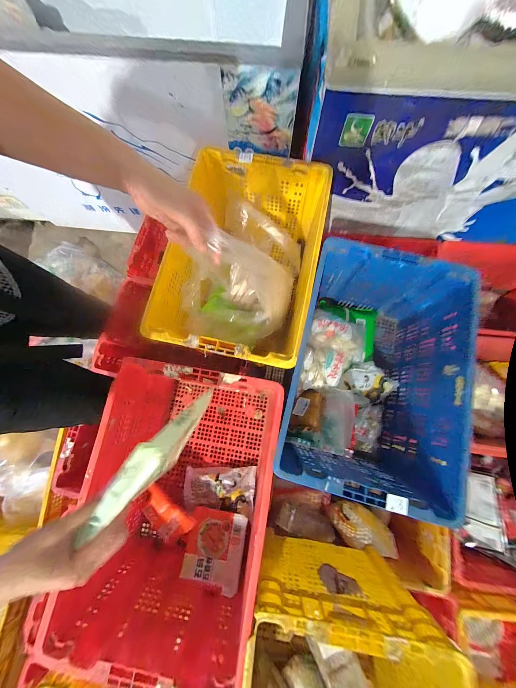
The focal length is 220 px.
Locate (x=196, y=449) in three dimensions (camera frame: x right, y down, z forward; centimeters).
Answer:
(-20.9, 35.9, 75.6)

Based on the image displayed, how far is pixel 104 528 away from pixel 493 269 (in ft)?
5.369

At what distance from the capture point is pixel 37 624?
68.5cm

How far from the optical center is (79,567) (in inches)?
9.33

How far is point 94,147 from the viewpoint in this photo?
0.255 m

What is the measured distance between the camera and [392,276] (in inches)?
24.67

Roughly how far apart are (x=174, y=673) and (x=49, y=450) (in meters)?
0.862

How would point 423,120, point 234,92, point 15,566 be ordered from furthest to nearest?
point 234,92 → point 423,120 → point 15,566

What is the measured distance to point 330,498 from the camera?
81.2 cm

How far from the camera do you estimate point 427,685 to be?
17.22 inches

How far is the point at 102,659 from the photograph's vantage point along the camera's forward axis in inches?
16.45

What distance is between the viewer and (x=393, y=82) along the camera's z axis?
48.6cm

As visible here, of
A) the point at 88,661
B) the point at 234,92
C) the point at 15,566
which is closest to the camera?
the point at 15,566

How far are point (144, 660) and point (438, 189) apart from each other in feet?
4.544

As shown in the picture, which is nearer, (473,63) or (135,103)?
(473,63)

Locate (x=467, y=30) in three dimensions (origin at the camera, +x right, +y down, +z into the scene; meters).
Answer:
(0.457, -0.685, 0.486)

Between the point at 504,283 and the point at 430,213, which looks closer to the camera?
the point at 430,213

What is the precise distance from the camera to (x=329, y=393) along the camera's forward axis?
2.245 feet

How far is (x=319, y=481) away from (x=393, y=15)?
3.445ft

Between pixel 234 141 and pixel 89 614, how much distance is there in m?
1.298

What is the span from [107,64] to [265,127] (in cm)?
43.3

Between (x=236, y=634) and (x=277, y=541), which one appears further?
(x=277, y=541)

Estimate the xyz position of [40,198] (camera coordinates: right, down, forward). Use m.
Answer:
(-1.038, -0.692, 1.061)
